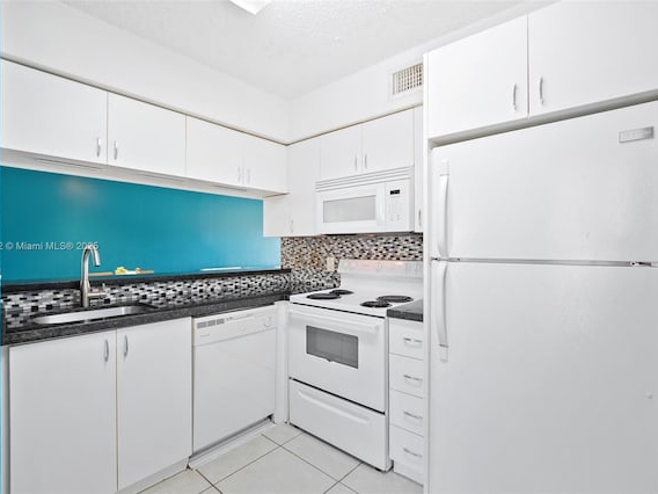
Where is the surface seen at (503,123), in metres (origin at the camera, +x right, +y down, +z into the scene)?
(0.76, -0.54, 1.48)

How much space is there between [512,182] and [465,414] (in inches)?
41.0

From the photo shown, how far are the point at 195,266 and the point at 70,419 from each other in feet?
4.56

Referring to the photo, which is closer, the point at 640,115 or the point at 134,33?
the point at 640,115

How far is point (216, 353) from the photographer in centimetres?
208

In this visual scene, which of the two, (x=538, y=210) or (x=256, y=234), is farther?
(x=256, y=234)

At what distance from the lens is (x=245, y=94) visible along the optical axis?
2.54 metres

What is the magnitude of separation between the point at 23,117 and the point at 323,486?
7.95ft

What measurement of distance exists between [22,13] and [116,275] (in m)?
1.46

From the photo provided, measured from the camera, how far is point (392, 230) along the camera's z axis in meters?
2.22

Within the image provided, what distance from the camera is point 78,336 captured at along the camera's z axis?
1531 millimetres

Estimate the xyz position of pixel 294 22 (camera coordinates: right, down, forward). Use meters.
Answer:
(-0.19, -1.26, 1.88)

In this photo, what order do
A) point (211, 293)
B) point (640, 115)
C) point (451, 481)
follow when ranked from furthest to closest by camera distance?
point (211, 293)
point (451, 481)
point (640, 115)

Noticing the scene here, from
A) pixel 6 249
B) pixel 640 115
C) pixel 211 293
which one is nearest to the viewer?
pixel 640 115

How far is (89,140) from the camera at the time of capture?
1774 millimetres

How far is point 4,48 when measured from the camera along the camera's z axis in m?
1.49

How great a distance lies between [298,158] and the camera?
2.83 meters

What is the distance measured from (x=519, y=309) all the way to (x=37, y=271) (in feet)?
8.53

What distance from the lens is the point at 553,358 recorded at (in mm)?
1319

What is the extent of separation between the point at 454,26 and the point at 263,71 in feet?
4.19

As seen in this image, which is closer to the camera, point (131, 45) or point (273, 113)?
point (131, 45)

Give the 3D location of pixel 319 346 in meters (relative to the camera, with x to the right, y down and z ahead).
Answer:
(-0.07, 0.67, 2.27)

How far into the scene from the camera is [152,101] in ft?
6.62
